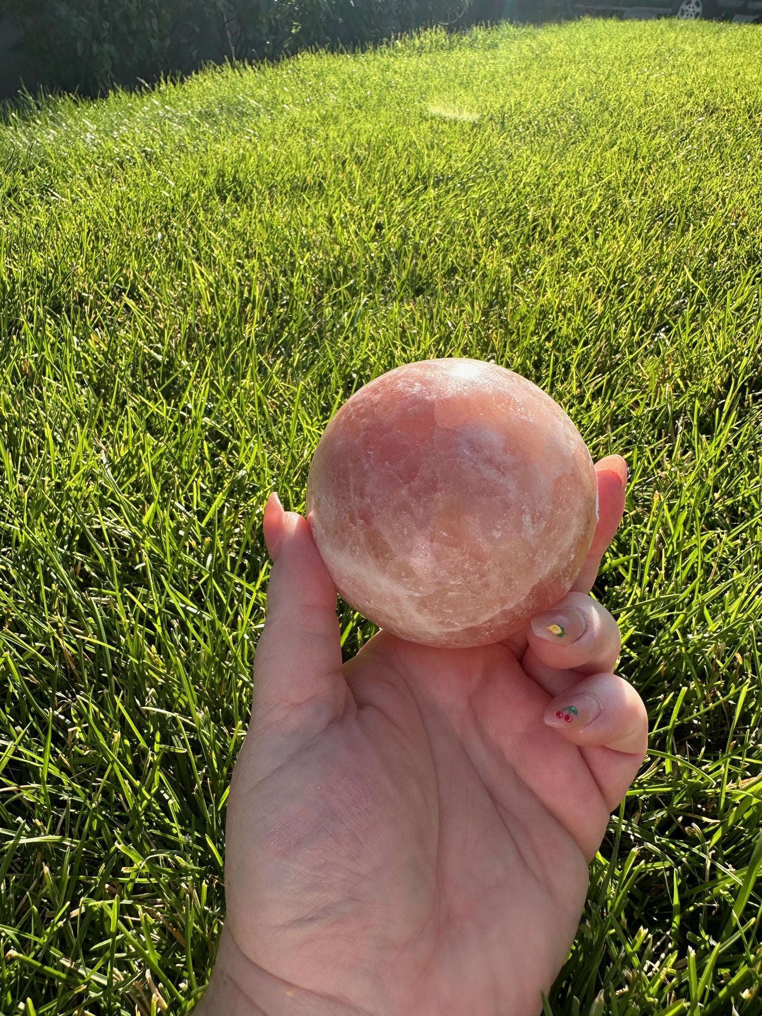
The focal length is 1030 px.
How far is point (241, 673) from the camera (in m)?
0.301
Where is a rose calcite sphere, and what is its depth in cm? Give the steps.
Location: (451, 501)
Endpoints: (327, 426), (575, 576)
Apparent size = sqrt((575 - 327)^2 + (576 - 426)^2) = 290 px
True size ≈ 7.0 cm
Distance = focal length * true size / apparent size = 1030 * 7.0 / 290 = 24.9 cm
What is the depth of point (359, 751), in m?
0.252
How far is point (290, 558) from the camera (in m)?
0.270
